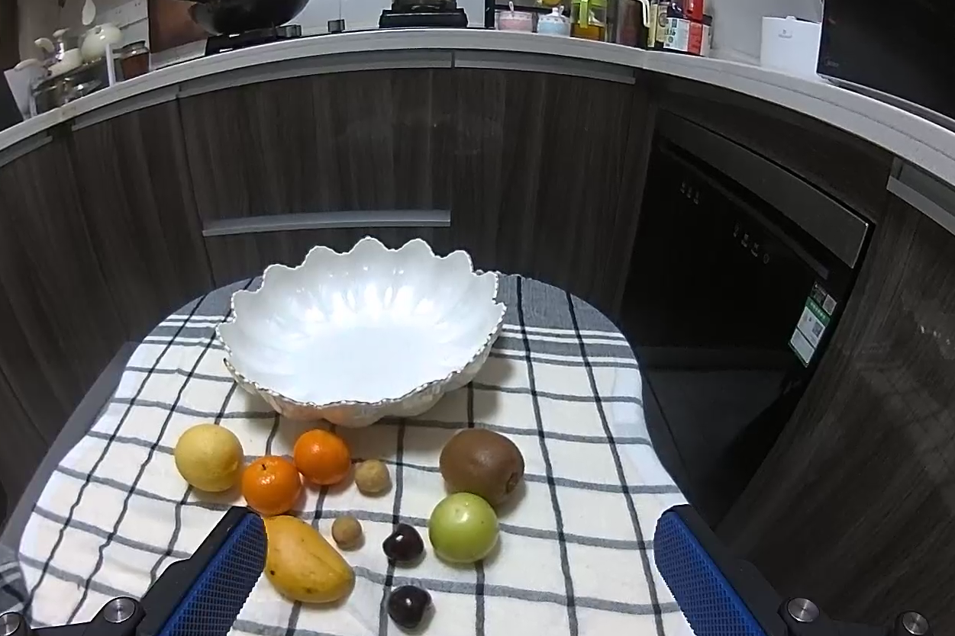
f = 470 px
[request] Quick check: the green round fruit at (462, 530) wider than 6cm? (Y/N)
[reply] N
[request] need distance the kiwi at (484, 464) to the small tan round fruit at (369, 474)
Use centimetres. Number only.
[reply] 8.9
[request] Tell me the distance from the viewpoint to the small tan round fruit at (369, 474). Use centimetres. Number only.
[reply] 34.7
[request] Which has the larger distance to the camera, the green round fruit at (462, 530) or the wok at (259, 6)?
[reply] wok
